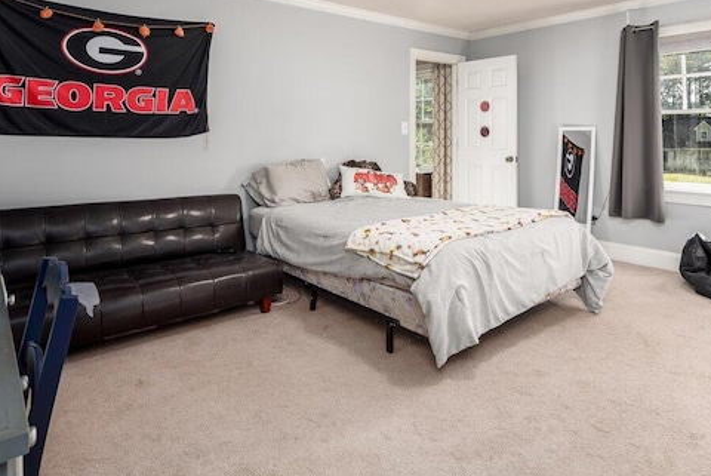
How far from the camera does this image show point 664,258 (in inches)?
181

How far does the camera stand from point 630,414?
2207 mm

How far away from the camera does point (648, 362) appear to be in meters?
2.70

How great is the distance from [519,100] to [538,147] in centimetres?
60

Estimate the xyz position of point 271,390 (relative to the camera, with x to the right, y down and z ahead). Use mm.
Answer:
(-411, 746, 2455)

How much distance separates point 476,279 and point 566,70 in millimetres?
3504

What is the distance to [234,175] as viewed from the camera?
418 centimetres

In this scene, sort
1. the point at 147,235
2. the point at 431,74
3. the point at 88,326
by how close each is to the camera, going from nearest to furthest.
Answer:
the point at 88,326 < the point at 147,235 < the point at 431,74

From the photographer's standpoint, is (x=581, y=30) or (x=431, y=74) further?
(x=431, y=74)

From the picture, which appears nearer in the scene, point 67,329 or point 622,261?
point 67,329

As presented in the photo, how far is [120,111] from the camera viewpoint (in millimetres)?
3495

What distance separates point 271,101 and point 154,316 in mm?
2212

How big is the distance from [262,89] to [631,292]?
345cm

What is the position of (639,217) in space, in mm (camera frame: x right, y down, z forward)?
(2680, -201, 4656)

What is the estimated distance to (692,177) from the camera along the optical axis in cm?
450

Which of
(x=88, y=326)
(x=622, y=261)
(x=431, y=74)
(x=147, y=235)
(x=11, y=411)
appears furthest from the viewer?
(x=431, y=74)

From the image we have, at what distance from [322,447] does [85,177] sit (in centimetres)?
262

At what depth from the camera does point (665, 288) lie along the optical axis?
4.01m

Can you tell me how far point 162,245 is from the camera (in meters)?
3.45

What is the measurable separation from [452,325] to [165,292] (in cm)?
168

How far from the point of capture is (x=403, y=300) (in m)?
2.71

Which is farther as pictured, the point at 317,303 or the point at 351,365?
the point at 317,303

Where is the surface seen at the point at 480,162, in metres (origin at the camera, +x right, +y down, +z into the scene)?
(1.46, -0.89, 5.70)
